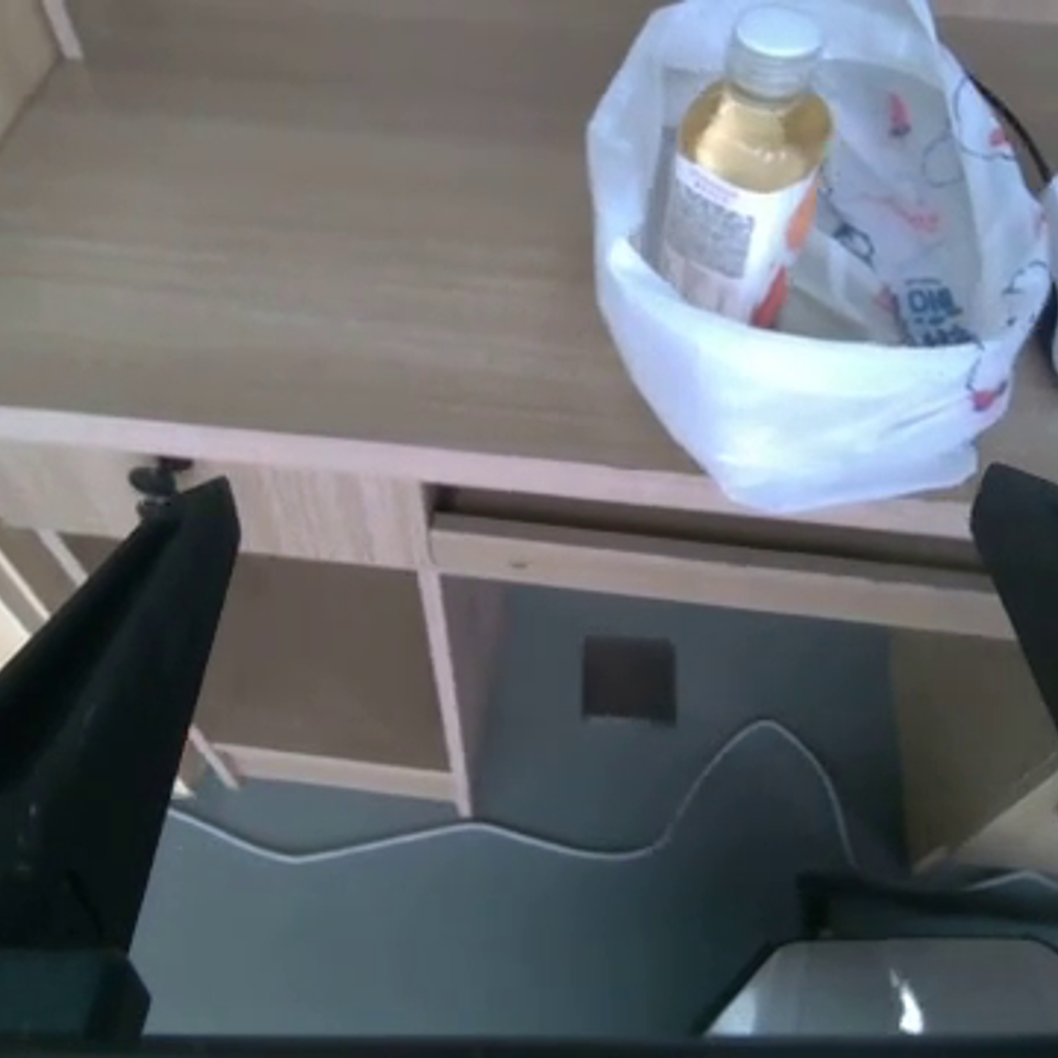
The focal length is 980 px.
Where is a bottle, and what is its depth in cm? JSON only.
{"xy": [756, 127], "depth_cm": 39.6}
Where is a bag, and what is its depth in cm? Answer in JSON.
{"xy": [827, 409], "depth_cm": 38.9}
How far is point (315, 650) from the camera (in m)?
1.03
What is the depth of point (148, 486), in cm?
52.5
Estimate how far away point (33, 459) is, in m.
0.55
